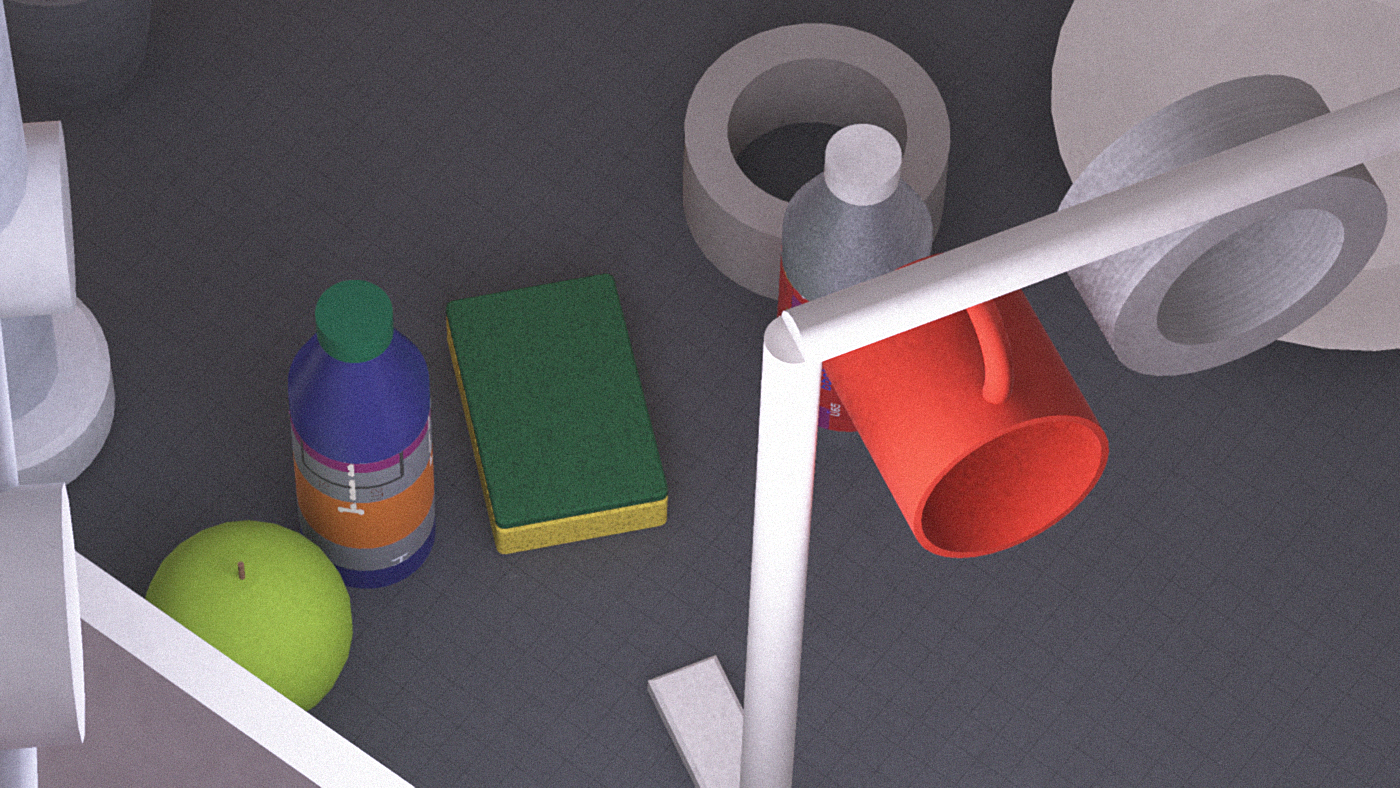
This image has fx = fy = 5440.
Tell me the distance from the camera to the sponge located at [556, 413]. Use metres. Tell me briefly. It's 2.2m away.
I'd like the distance from the camera to the mug located at [974, 425]. Use metres. Tell me briefly. 1.9m, roughly.
How much distance separates the camera from the bottle located at [363, 439] in metres? Tell me briefly. Maybe 2.1m.
Please tell me the depth of the surface at [1063, 167] as seen from the camera. Use metres. Tell me briefly. Close to 2.3m.
